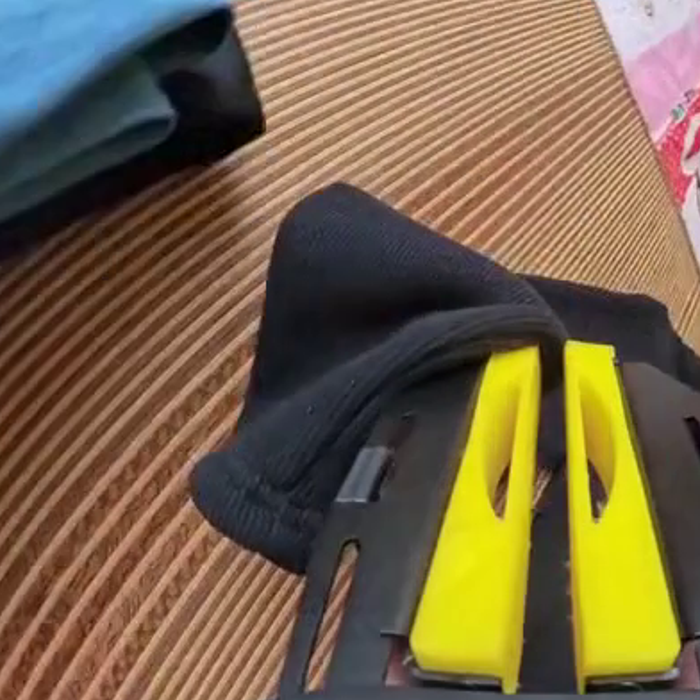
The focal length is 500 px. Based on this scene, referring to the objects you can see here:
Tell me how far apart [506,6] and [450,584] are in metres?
0.48

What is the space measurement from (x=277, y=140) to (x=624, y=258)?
15.08 inches

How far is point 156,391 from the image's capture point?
239mm

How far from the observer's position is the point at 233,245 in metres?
0.26

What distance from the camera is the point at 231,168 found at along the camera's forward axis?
26.2 centimetres

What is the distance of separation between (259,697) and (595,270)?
44.0cm

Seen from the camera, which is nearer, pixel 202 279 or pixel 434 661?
pixel 434 661

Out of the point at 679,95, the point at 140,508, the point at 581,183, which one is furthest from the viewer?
the point at 679,95

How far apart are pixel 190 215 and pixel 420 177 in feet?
0.51

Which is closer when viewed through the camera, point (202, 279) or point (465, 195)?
point (202, 279)

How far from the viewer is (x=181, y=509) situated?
240 mm

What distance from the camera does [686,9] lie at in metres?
0.67

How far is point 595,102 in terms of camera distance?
45.5 cm

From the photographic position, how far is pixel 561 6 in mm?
429

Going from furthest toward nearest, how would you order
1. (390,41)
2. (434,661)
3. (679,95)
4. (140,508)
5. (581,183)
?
(679,95)
(581,183)
(390,41)
(140,508)
(434,661)

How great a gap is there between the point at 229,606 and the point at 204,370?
11.7 centimetres

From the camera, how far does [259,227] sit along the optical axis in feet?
0.89

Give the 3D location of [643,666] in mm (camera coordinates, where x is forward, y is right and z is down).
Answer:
(51, 35, 44)

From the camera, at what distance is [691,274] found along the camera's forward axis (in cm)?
57.0

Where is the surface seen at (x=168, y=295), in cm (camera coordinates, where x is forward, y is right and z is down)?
(24.5, -8.9, -2.5)

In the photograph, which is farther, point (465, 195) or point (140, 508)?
point (465, 195)

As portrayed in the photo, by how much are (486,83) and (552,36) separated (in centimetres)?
13.8

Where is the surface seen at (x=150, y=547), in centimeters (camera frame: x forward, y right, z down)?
(22.9, -10.0, 8.8)
